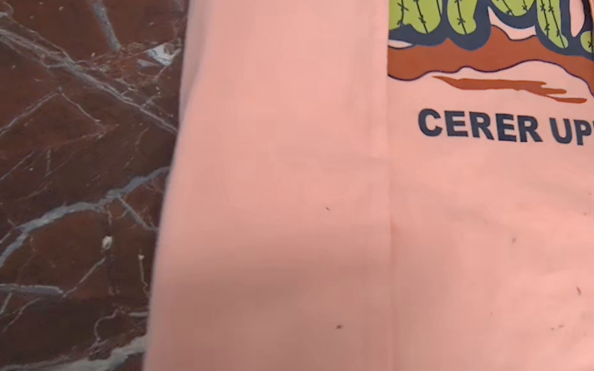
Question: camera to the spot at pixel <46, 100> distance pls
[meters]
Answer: 0.210 m.

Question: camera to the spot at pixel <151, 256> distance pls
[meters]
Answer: 0.189 m.

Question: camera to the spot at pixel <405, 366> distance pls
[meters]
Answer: 0.173 m.

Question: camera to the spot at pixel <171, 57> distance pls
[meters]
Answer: 0.216 m.

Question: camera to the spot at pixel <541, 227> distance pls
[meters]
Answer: 0.189 m.

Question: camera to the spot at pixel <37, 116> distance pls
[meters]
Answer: 0.207 m.

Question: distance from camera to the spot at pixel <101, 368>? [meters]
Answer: 0.177 m.

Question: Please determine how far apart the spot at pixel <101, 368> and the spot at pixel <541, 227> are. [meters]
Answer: 0.189 m.

